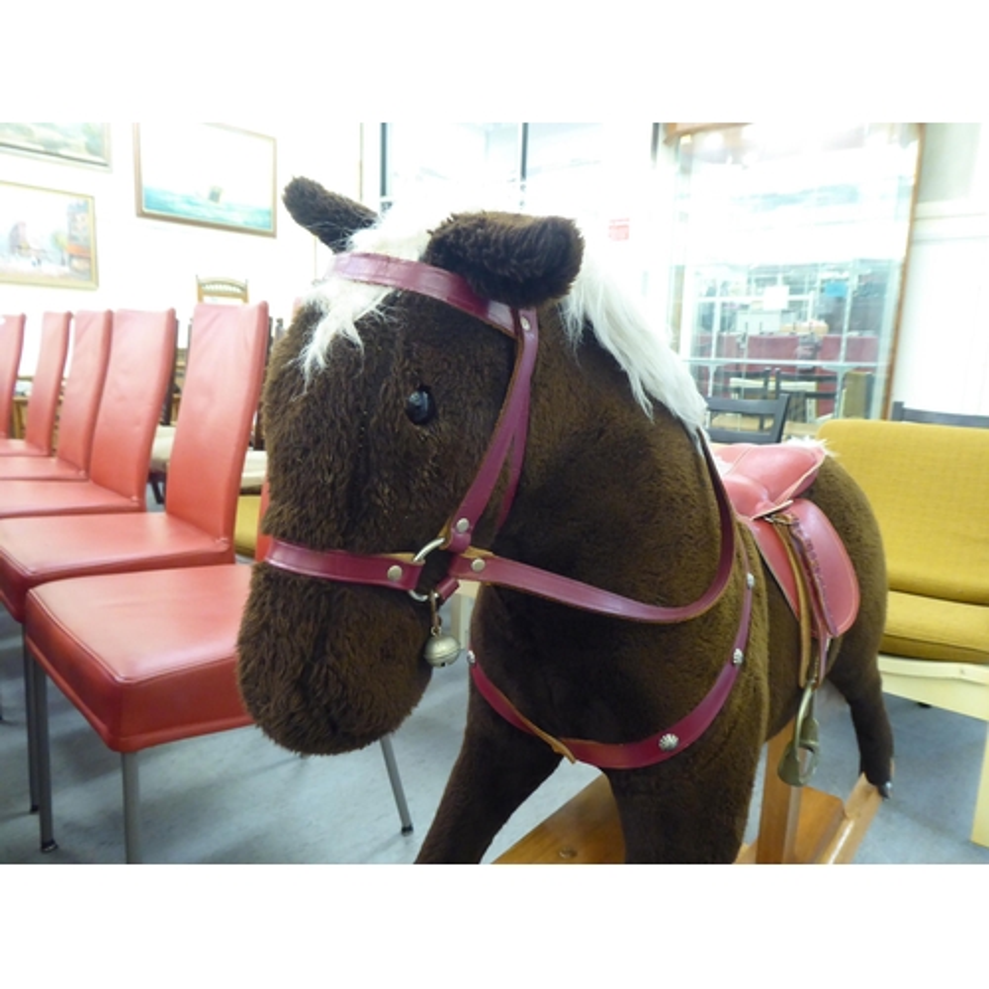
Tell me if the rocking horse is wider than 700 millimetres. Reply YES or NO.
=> NO
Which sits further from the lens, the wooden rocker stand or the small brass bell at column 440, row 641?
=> wooden rocker stand
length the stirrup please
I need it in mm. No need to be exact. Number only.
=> 108
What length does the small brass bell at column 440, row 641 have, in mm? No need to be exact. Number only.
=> 49
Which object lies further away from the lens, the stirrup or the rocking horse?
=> stirrup
